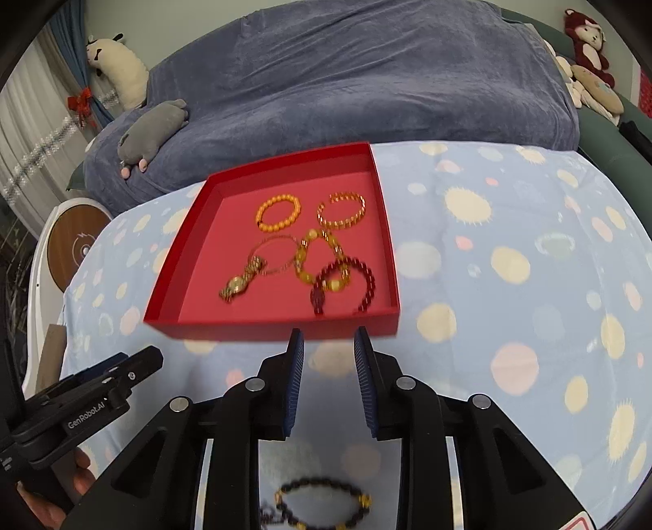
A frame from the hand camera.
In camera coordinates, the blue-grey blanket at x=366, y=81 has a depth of 28.9 in.
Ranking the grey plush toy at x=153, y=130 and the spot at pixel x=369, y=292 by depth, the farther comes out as the grey plush toy at x=153, y=130.
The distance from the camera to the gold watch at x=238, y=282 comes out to 10.0 in.
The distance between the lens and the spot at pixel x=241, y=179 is 13.5 in.
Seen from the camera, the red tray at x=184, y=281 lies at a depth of 10.8 in.
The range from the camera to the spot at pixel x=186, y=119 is 39.2 in.
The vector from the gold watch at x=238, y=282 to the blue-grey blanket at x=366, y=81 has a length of 35.6 in.
